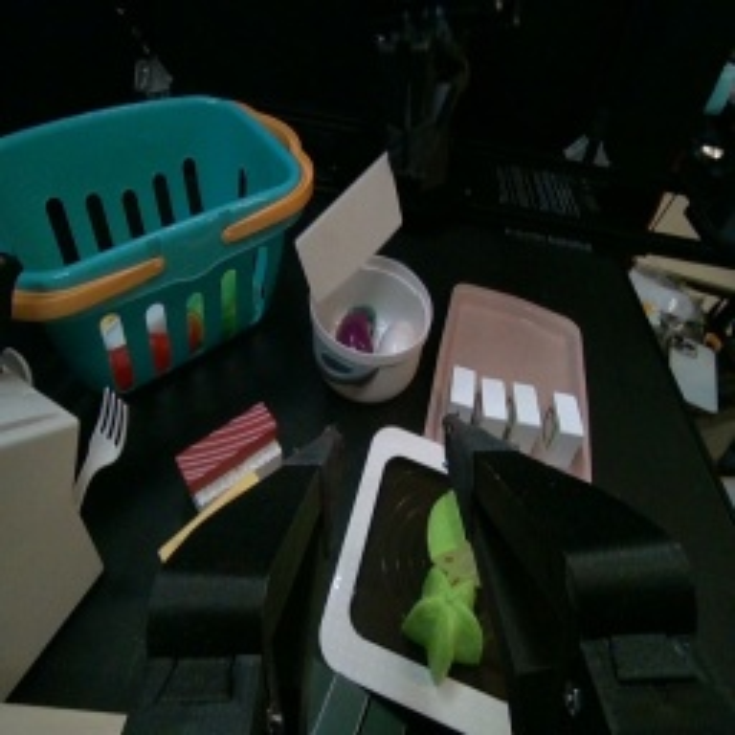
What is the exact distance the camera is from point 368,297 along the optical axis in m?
0.487

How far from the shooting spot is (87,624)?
11.84 inches

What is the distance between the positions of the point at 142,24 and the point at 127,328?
0.658 m

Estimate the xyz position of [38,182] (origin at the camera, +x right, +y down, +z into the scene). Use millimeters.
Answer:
(-306, -131, 413)

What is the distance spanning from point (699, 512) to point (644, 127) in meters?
0.517

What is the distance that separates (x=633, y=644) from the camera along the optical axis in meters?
0.069

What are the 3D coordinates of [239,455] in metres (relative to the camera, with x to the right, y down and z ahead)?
(-0.101, 0.049, 0.351)

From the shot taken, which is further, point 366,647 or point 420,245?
point 420,245

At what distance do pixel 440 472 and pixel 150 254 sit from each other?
256 mm

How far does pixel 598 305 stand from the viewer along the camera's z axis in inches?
22.51

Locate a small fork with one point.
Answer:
[93, 446]

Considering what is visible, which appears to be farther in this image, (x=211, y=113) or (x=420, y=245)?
(x=420, y=245)

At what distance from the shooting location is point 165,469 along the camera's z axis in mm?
372

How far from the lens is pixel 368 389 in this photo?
419mm

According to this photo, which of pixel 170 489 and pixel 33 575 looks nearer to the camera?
pixel 33 575

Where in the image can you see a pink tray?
(521,374)

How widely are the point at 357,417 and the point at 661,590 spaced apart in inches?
14.24

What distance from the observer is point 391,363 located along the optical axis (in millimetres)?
404

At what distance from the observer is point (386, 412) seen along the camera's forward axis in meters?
0.434
